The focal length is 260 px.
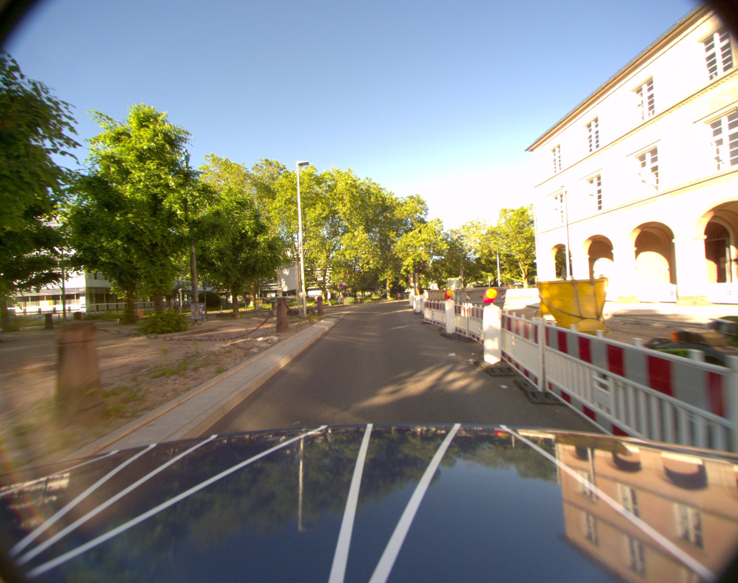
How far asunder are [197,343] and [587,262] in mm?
24015

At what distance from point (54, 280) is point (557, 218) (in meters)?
38.0

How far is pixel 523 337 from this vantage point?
159 inches

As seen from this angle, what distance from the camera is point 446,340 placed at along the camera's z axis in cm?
810

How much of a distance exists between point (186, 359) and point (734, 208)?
23829 mm

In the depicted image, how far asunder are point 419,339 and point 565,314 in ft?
14.7

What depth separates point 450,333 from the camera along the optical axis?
27.2 ft

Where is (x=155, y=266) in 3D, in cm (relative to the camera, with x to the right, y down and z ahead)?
(-921, -119, 1110)

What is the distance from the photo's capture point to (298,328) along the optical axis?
11.2 meters

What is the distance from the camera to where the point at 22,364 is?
6890 millimetres

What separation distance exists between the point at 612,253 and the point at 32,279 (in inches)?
1601

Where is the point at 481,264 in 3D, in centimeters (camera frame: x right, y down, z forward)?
(2079, -555, 4840)

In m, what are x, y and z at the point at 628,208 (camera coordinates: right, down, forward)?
(15.30, -5.08, 15.34)

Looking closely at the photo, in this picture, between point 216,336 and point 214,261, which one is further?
point 214,261

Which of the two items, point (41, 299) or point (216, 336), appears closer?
point (216, 336)

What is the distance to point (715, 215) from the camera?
44.2 feet

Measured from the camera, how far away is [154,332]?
36.0 feet

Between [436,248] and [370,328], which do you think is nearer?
[370,328]

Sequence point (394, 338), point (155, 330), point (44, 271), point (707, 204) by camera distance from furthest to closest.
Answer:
point (44, 271)
point (707, 204)
point (155, 330)
point (394, 338)

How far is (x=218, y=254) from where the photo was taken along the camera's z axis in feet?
56.2

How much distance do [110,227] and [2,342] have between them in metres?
7.98

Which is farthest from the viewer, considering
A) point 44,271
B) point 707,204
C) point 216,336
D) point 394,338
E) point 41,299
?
point 41,299

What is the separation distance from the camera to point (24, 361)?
7280 millimetres
